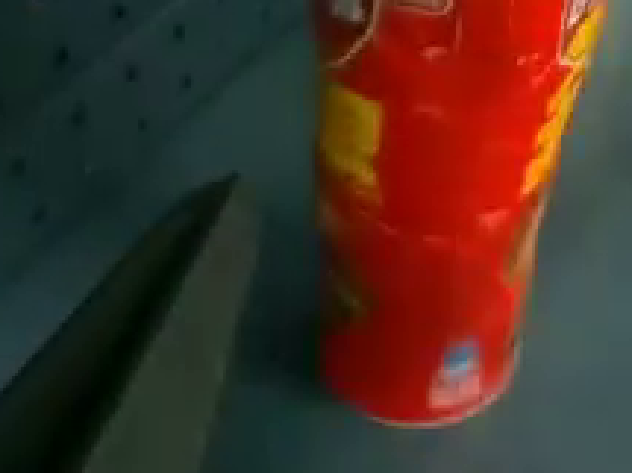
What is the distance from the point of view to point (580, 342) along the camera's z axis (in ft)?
0.99

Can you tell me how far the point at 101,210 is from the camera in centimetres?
34.6

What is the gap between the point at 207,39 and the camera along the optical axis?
35.7cm

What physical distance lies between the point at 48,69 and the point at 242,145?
77 mm

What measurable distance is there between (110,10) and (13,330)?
0.10m

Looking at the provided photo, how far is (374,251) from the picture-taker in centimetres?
23.4

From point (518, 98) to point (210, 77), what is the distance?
7.69 inches

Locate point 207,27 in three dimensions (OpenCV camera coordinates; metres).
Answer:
(-0.035, -0.072, 0.355)

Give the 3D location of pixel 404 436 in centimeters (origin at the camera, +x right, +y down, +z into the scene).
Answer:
(2.6, 5.9, 28.6)

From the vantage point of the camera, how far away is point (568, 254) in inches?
12.84

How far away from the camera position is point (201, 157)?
35.8cm

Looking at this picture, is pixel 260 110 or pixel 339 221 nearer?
pixel 339 221

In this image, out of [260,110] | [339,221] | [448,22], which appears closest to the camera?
[448,22]

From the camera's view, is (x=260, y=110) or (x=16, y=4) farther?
(x=260, y=110)

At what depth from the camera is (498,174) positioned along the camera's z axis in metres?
0.21

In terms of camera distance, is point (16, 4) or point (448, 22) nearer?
point (448, 22)

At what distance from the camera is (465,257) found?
8.96 inches

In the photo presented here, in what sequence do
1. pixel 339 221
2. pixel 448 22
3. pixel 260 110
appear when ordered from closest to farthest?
pixel 448 22 → pixel 339 221 → pixel 260 110

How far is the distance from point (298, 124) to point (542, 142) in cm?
17.4

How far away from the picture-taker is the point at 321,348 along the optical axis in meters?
0.29

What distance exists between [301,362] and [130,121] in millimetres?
101

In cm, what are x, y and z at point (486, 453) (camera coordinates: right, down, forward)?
(5.0, 6.4, 28.0)

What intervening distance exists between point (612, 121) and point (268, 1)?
13.8 centimetres
